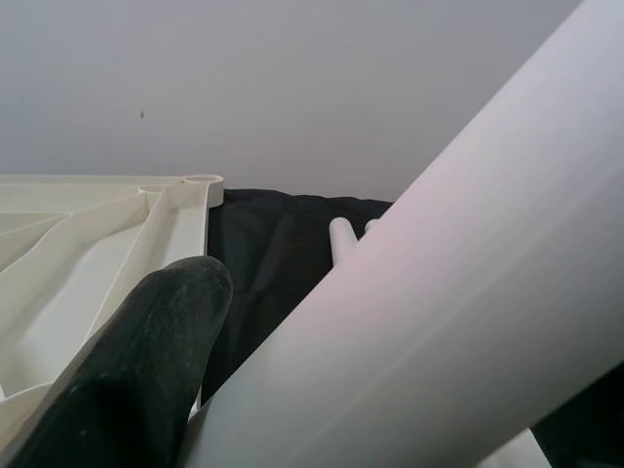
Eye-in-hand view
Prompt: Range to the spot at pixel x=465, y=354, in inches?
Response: about 2.6 in

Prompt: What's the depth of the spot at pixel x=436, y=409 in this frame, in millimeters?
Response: about 69 mm

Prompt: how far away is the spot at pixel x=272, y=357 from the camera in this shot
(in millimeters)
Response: about 75 mm

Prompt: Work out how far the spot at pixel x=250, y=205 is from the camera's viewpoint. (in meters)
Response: about 0.523 m

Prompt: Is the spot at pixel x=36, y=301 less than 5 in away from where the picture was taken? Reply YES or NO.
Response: NO

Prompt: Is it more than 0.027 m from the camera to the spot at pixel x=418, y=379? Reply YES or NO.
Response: YES

